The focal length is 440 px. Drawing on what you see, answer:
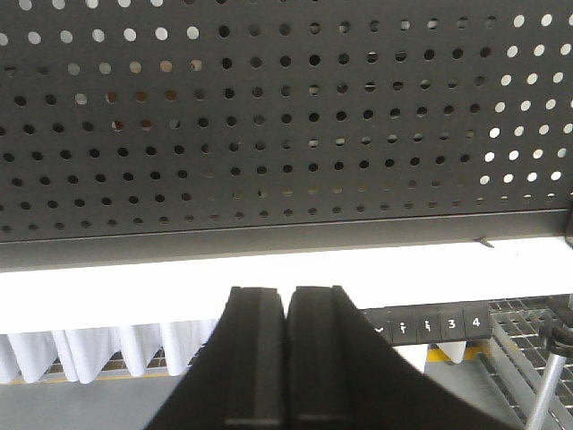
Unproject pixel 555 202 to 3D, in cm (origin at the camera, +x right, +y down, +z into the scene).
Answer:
(18.1, 0.1, 30.0)

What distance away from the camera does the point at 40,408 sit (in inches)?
45.71

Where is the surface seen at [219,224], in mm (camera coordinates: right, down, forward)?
(-43, 15, 289)

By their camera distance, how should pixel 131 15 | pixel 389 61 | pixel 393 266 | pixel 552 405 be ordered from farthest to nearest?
pixel 552 405
pixel 393 266
pixel 389 61
pixel 131 15

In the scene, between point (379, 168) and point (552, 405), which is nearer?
point (379, 168)

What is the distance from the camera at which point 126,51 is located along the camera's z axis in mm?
234

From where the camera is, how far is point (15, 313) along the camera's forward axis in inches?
10.97

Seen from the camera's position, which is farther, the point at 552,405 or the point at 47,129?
the point at 552,405

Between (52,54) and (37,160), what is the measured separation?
64 mm

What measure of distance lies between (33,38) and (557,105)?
29.4 cm

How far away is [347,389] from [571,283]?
28.2 cm

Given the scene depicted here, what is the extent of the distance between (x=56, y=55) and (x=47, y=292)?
145 millimetres

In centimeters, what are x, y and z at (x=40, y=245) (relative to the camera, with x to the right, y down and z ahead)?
(-15.7, 2.9, 28.7)

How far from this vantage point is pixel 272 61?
24.1 cm

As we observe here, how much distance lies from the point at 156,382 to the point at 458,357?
83.8 centimetres

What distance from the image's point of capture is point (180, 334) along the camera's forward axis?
3.902 feet

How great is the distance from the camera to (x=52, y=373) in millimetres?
1233

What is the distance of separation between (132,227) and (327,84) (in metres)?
0.151

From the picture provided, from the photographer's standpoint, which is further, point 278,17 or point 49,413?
point 49,413

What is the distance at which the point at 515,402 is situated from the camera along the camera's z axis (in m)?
1.120

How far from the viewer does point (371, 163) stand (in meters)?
0.276

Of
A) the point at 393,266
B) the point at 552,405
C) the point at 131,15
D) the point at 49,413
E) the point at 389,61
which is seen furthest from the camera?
the point at 49,413

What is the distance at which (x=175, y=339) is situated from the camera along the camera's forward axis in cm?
118.2
